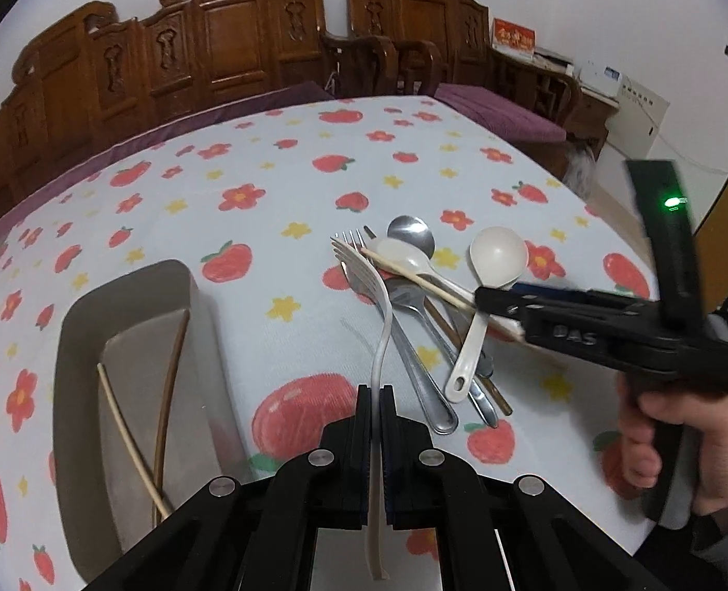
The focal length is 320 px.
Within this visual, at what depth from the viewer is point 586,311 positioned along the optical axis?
125 millimetres

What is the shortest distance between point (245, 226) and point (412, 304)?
0.185m

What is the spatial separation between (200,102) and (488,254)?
116.3 cm

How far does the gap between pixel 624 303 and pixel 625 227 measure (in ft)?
5.559

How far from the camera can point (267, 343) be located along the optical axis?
0.725ft

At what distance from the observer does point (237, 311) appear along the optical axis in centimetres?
23.8

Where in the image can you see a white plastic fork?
(371, 285)

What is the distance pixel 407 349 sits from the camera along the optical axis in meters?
0.220

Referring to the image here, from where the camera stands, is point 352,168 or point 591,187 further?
point 591,187

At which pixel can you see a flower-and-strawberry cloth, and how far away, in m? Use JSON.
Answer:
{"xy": [252, 171], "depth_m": 0.374}

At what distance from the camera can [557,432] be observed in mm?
181

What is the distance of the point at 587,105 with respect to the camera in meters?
1.024

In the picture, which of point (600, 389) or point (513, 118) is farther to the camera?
point (513, 118)

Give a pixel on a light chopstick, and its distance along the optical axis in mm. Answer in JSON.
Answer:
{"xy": [127, 440], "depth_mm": 157}

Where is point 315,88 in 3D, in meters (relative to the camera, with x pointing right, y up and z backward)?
(-0.180, 0.743, -0.961)

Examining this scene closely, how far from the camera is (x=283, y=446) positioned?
0.176 metres

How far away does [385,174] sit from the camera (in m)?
0.372

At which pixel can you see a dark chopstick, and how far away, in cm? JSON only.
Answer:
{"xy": [169, 394], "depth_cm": 18.7}

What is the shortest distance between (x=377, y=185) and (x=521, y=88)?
1.250 meters

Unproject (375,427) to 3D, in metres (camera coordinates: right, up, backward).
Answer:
(0.004, -0.046, -0.105)

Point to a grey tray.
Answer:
[86,357]

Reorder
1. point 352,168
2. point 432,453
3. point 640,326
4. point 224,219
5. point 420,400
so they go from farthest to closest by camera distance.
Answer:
point 352,168 > point 224,219 > point 420,400 > point 640,326 > point 432,453
